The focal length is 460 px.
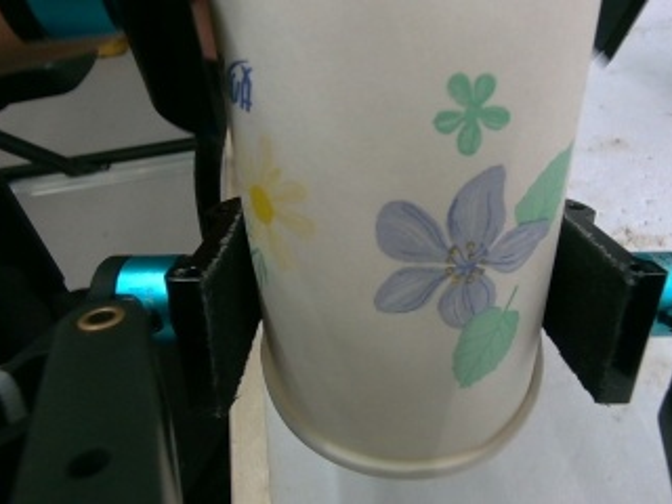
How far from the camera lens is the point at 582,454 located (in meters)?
0.145

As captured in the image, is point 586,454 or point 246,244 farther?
point 586,454

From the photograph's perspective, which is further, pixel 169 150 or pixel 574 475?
pixel 169 150

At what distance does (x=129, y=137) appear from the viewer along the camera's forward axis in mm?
1611

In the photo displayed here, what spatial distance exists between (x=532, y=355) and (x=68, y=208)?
1.525 meters

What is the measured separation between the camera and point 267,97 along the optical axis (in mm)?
65

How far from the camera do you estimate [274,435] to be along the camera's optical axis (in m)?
0.167

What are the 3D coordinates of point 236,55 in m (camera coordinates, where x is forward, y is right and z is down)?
(0.066, -0.014, -0.028)

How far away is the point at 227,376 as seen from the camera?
85 mm

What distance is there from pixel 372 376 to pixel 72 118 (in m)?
2.021

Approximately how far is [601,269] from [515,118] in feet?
0.117

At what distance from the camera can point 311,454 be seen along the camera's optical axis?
16.0 centimetres

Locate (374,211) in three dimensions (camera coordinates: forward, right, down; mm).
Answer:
(66, 6, -6)

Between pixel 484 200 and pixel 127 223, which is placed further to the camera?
pixel 127 223

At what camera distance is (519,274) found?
7.5 cm

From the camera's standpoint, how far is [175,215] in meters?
1.286

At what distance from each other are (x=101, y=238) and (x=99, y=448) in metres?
1.352
